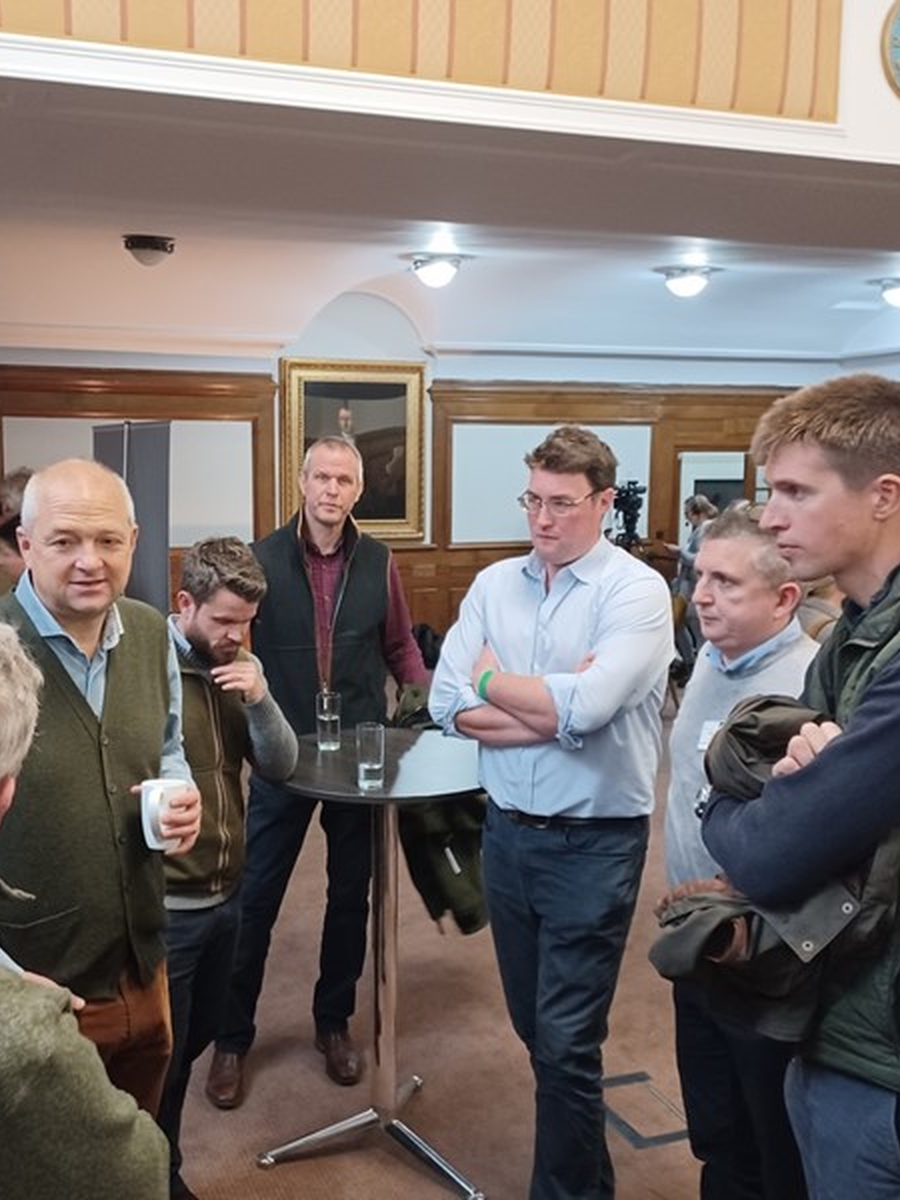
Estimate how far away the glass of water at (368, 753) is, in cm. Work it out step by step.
Endpoints: (370, 722), (370, 792)
True size ≈ 16.8 cm
Size in the image = 792 - 722 = 70 px
Focal length ≈ 1040 px
Depth = focal length × true size / size in the image = 1040 × 16.8 / 70 = 249.6 cm
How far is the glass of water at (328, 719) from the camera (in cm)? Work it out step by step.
Endpoints: (324, 687), (324, 751)
True size ≈ 17.4 cm
Size in the image = 751 - 687 = 64 px
Depth = focal length × true size / size in the image = 1040 × 17.4 / 64 = 282.8 cm
